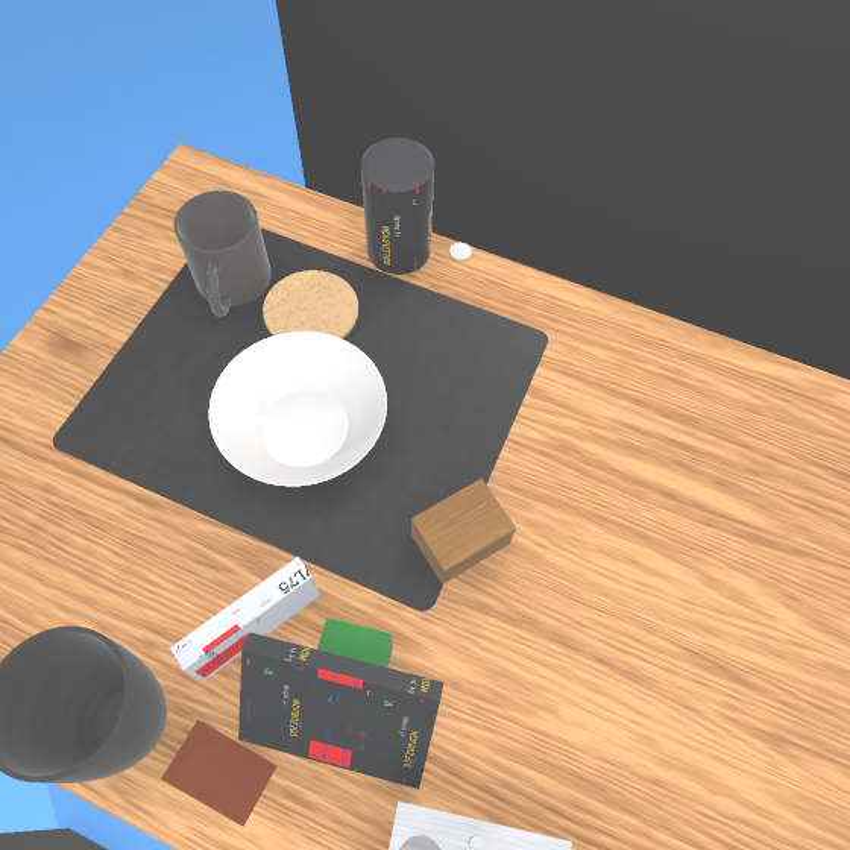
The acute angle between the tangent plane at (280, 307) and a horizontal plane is 0 deg.
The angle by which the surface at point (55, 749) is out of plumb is 8 deg.
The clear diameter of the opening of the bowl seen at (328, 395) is 15 cm.
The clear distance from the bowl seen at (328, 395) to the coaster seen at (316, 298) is 3 cm.
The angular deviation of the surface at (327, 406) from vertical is 90 deg.
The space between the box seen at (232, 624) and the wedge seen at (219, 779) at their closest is 3 cm.
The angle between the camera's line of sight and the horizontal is 63 deg.
